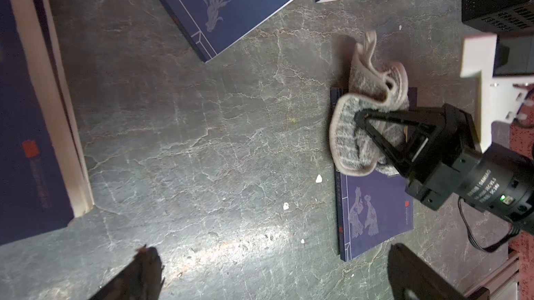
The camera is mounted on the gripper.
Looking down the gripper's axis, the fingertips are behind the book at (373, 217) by 5.8 inches.
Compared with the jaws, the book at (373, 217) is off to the right.
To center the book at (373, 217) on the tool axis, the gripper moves 4.9 inches to the right and 5.4 inches down.
